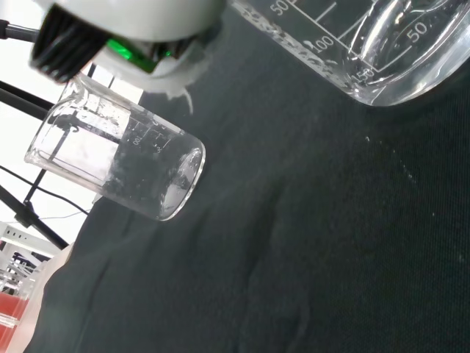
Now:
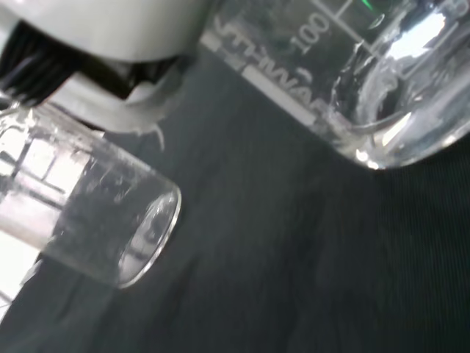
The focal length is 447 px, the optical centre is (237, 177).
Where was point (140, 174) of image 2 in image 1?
[172, 134]
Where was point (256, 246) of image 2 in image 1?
[249, 202]
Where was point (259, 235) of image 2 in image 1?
[252, 194]
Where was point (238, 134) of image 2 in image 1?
[250, 100]
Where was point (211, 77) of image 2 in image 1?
[239, 32]
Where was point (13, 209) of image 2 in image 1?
[78, 164]
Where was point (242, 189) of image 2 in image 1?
[247, 152]
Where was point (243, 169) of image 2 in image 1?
[250, 134]
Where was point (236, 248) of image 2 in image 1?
[237, 201]
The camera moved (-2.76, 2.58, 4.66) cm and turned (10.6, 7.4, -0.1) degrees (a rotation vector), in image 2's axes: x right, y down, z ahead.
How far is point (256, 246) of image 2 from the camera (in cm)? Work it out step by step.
Same point in image 1: (249, 202)
Lens distortion: small
Without the rotation = (249, 202) rotated by (-10.6, -7.4, 0.1) degrees = (190, 287)
Disparity in x = 190 - 256 = -66 px
Pixels from centre = 190 - 237 = -47 px
Depth = (focal length * move right - pixels from centre * move ahead) / disparity = (447 * (-2.76) - (-47) * 4.66) / (-66) = (-1233.72 - (-219.02)) / (-66) = -1014.7 / (-66) = 15.4 cm
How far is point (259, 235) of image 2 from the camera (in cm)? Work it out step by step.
Same point in image 1: (252, 194)
Lens distortion: small
Without the rotation = (252, 194) rotated by (-10.6, -7.4, 0.1) degrees = (194, 279)
Disparity in x = 194 - 259 = -65 px
Pixels from centre = 194 - 237 = -43 px
Depth = (focal length * move right - pixels from centre * move ahead) / disparity = (447 * (-2.76) - (-43) * 4.66) / (-65) = (-1233.72 - (-200.38)) / (-65) = -1033.34 / (-65) = 15.9 cm
